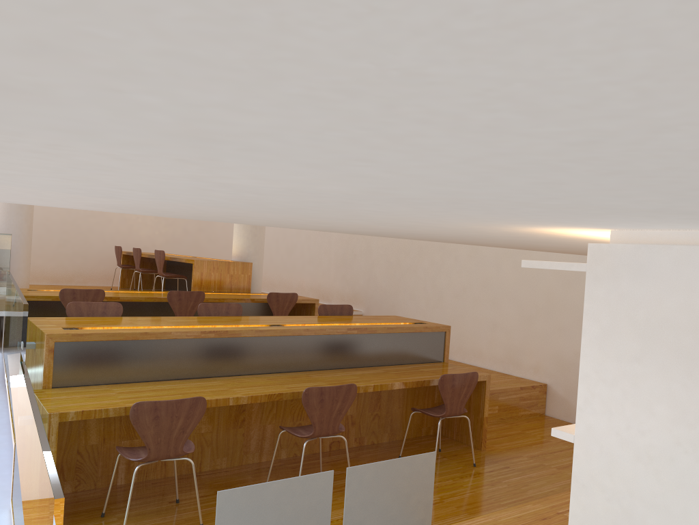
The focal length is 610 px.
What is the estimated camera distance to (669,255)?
1.03 m

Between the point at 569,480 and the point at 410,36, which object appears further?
the point at 569,480

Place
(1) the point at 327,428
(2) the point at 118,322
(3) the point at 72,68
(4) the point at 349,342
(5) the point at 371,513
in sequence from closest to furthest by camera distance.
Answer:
(3) the point at 72,68 → (5) the point at 371,513 → (1) the point at 327,428 → (2) the point at 118,322 → (4) the point at 349,342

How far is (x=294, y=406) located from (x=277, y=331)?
1.83 ft

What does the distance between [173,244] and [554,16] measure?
11.0 metres

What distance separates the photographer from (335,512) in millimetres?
3457

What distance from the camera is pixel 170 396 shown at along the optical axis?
3.42 meters

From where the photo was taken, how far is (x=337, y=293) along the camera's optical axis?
9.18 m

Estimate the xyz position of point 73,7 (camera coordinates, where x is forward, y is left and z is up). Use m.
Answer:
(0.21, 0.10, 0.09)

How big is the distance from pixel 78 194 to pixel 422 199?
0.69m

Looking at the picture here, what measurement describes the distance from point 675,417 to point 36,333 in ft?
11.8

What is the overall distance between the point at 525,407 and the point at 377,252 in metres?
3.26

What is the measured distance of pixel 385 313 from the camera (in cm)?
822

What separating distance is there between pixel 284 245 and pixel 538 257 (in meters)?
5.34

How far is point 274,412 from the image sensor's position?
424 cm

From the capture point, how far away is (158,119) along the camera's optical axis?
15.7 inches

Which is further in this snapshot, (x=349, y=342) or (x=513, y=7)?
(x=349, y=342)

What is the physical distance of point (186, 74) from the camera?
29 centimetres

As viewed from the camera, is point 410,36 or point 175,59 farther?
point 175,59

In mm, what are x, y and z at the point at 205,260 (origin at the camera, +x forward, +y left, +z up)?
(7341, 1751, 29)

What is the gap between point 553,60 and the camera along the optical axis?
235mm

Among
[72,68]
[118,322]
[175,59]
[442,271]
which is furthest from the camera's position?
[442,271]

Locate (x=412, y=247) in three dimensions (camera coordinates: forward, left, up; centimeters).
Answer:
(783, -82, 19)
